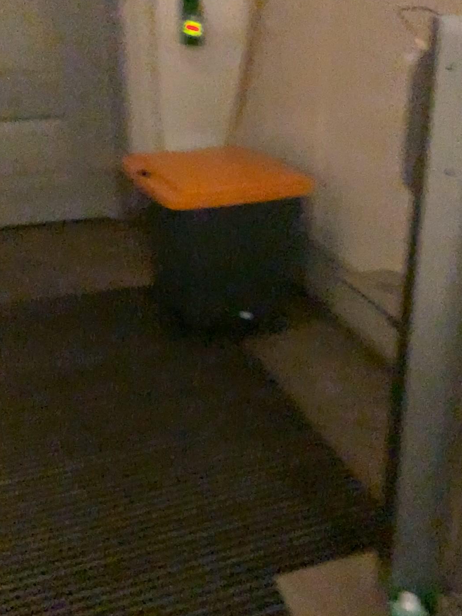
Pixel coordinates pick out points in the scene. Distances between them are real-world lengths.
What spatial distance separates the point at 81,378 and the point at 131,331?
42 centimetres

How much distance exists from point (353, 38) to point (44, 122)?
244cm

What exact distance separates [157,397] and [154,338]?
488mm

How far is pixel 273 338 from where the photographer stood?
3045 millimetres

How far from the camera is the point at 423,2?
2.19 m

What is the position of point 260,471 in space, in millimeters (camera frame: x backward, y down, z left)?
(-2211, 509, -93)

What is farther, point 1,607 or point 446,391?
point 1,607

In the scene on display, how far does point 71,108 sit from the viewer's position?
176 inches

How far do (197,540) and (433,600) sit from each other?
631 mm

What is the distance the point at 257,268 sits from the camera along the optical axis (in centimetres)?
304

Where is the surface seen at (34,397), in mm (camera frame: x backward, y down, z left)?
(-2596, 327, 711)

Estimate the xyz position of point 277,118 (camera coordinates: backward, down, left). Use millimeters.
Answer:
(-3266, -861, -212)

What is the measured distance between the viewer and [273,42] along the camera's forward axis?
3.19 metres

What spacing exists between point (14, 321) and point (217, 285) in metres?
0.94

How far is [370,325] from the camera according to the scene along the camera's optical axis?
9.11 feet

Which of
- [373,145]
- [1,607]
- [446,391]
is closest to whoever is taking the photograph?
[446,391]

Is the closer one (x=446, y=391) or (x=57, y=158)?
(x=446, y=391)

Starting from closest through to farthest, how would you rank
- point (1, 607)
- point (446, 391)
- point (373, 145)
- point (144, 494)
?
point (446, 391) < point (1, 607) < point (144, 494) < point (373, 145)

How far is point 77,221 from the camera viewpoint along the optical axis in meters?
4.61

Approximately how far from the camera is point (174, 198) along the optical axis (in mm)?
2679

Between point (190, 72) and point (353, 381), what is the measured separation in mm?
2042

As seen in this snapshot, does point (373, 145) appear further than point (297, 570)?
Yes

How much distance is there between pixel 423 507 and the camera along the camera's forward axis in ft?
5.02
